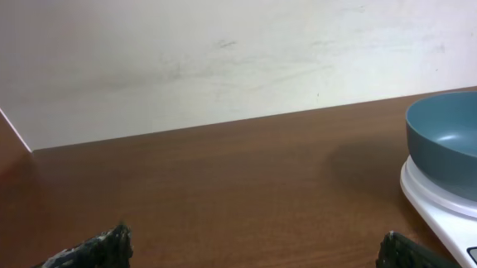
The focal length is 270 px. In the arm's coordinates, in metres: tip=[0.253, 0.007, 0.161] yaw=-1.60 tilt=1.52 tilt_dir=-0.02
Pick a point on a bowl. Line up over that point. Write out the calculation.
Bowl: pixel (464, 124)
Spot straight below the gripper: below the picture
Error right in the picture ≈ 0.254 m
Error up in the picture ≈ 0.256 m
Picture right, in the arm's axes = (cos(yaw), sin(yaw)) = (cos(-1.60), sin(-1.60)) = (-0.029, -1.000)
Picture up, in the arm's axes = (-sin(yaw), cos(yaw)) = (1.000, -0.029)
Move = error right × picture right + error up × picture up = 0.254 × (-0.029, -1.000) + 0.256 × (1.000, -0.029) = (0.249, -0.261) m
Goal = tip + move = (0.253, 0.007) + (0.249, -0.261) = (0.502, -0.254) m
Distance to move = √(0.249² + (-0.261)²) = 0.361 m
Lined up before the move (within 0.02 m)? 0.361 ≥ 0.02, so no
